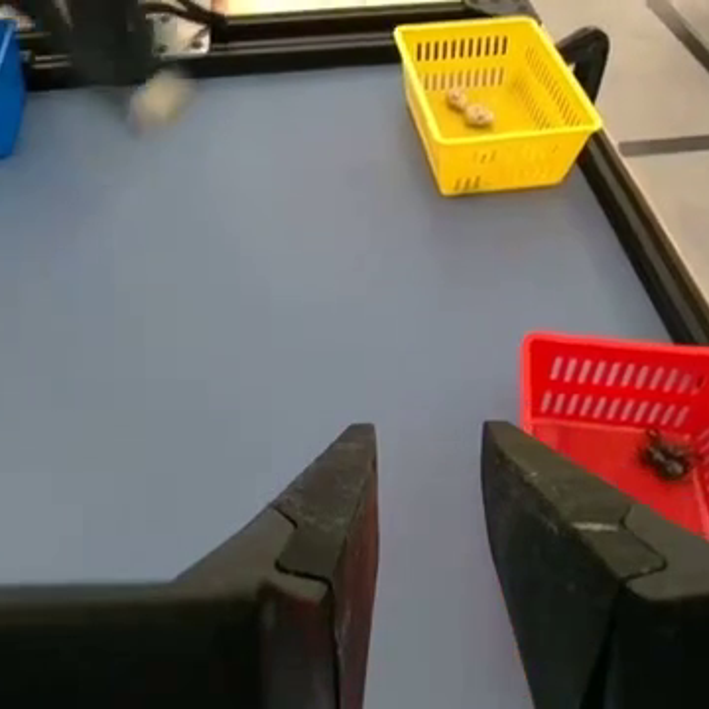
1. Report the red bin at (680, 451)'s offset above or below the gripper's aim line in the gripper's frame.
10.5 centimeters down
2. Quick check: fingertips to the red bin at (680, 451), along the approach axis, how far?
19.0 centimeters
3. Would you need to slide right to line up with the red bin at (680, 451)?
Yes
